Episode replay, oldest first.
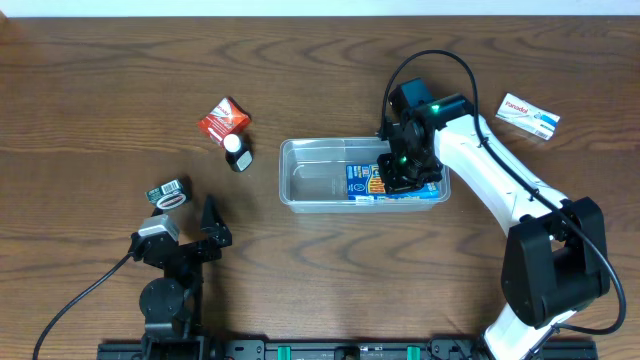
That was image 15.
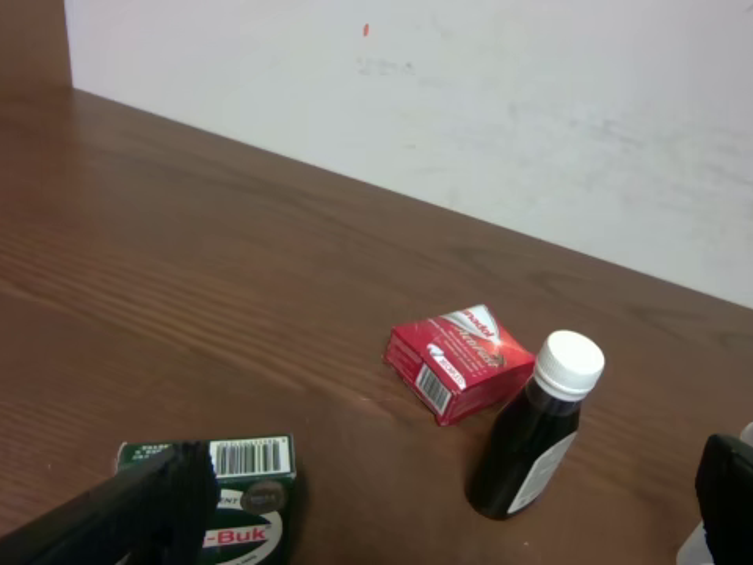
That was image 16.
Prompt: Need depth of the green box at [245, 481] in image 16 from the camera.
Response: 20.0 cm

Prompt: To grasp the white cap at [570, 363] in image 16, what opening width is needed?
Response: 3.0 cm

